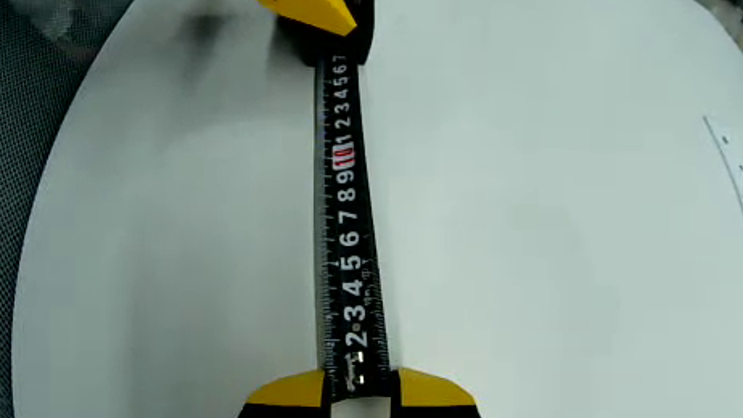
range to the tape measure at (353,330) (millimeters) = 113
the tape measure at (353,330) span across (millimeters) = 22
